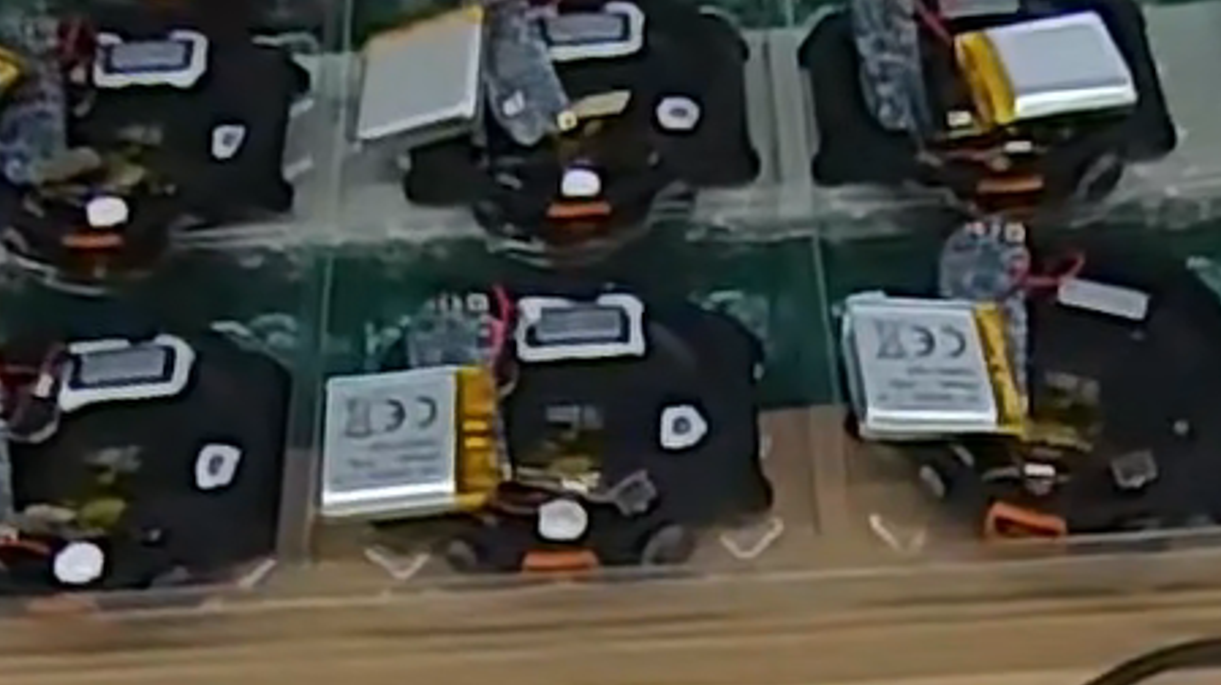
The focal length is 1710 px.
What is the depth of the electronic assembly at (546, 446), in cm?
23.7
